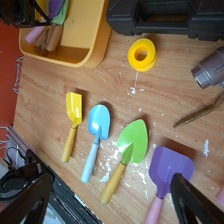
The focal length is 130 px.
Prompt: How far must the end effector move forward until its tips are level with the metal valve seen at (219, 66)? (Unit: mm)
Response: 132 mm or so.

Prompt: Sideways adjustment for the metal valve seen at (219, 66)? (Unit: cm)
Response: 15.9 cm right or so.

